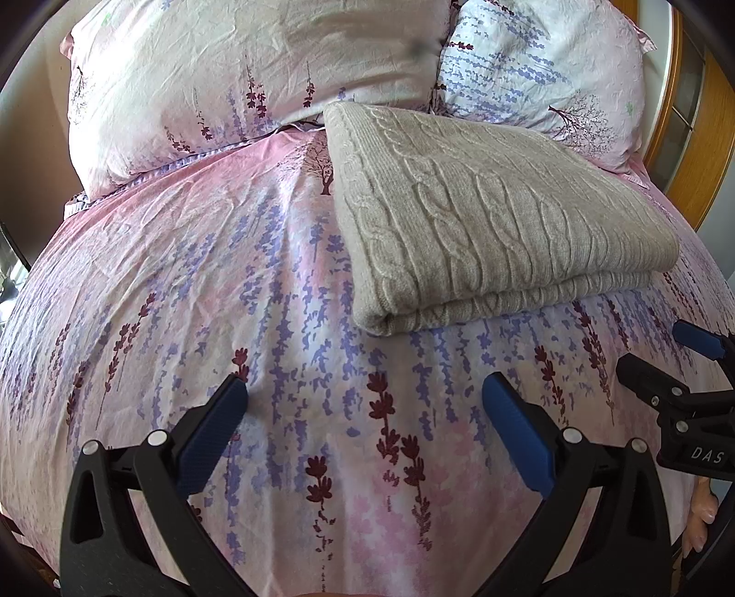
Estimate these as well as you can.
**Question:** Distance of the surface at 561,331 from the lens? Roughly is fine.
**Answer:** 0.13m

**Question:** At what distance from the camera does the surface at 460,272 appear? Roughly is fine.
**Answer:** 0.10m

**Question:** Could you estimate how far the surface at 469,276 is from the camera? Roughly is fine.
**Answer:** 0.10m

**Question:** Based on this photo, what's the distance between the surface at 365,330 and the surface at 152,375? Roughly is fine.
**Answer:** 0.11m

